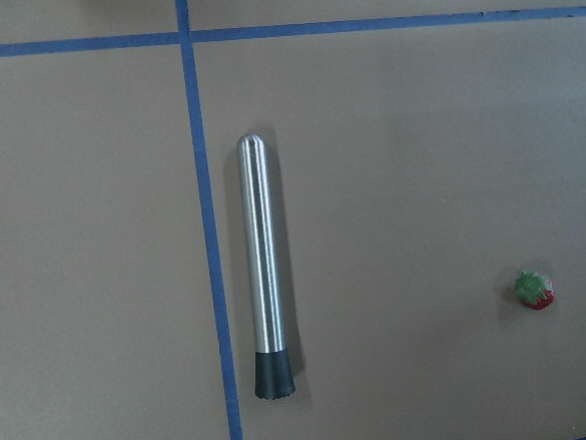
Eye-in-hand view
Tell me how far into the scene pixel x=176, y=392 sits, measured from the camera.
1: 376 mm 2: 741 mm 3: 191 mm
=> 1
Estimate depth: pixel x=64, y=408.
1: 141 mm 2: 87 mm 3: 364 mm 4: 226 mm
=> 3
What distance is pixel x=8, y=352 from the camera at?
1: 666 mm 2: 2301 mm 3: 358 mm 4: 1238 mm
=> 3
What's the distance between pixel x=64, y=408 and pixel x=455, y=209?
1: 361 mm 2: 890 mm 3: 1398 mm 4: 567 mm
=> 1
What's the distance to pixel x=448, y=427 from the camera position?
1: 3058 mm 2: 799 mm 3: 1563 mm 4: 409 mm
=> 4
